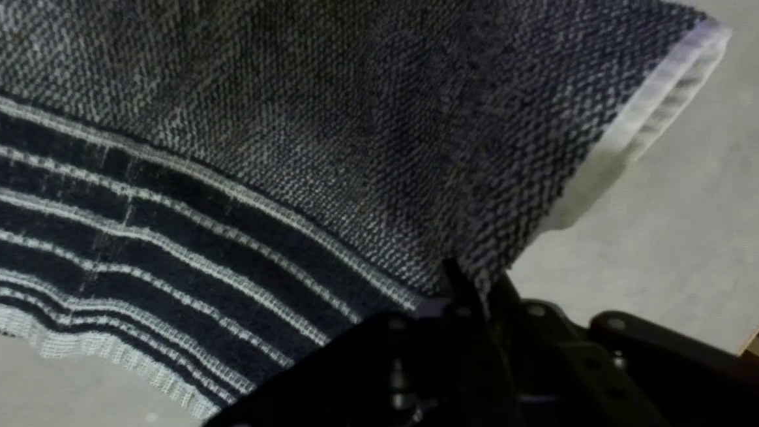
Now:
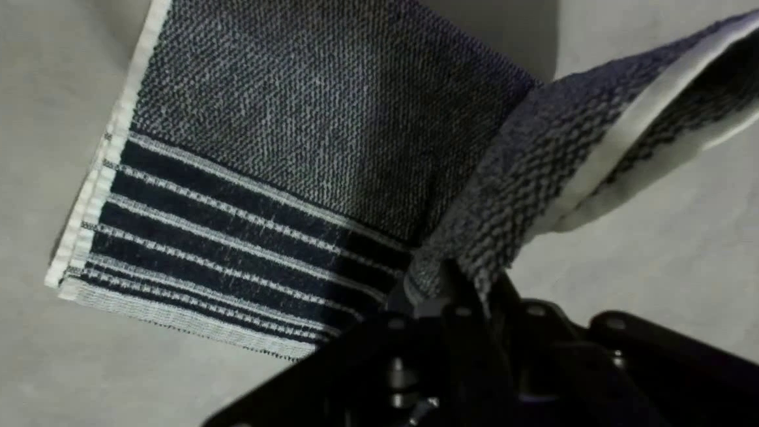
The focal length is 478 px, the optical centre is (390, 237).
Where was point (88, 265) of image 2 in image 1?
out of view
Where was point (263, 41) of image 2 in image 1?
out of view
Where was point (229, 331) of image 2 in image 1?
out of view
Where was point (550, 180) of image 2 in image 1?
moved
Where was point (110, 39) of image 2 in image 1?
out of view
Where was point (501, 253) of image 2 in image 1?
on the gripper
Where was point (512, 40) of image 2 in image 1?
out of view
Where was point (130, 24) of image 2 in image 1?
out of view
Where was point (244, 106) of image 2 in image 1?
out of view
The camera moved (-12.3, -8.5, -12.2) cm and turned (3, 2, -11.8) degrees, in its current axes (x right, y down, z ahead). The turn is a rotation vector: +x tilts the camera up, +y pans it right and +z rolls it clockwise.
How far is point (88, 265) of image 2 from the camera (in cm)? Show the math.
Match in image 1: out of view, so can't triangulate
Depth by eye ≈ 27.6 cm
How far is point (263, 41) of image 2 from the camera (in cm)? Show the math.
Match in image 1: out of view, so can't triangulate
Depth by eye ≈ 25.9 cm
